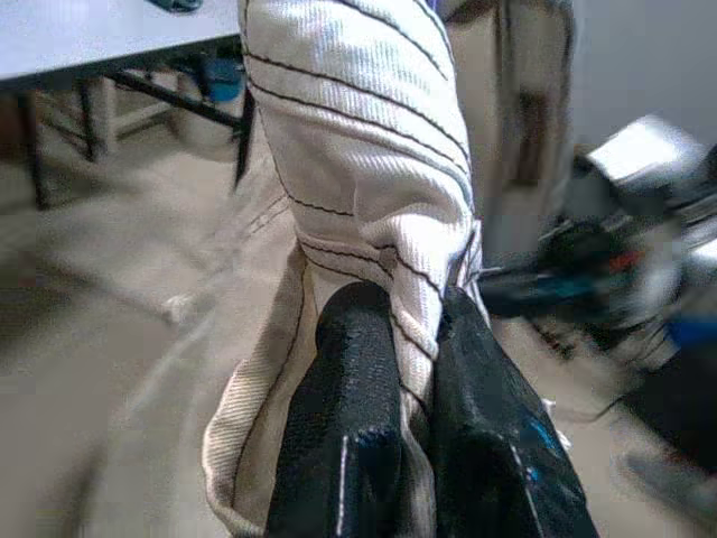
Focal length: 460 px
the surface at column 341, row 116 depth: 81 millimeters
the surface at column 436, row 27 camera depth: 84 millimeters
which nearer the surface at column 262, row 223 or the surface at column 312, row 279: The surface at column 312, row 279
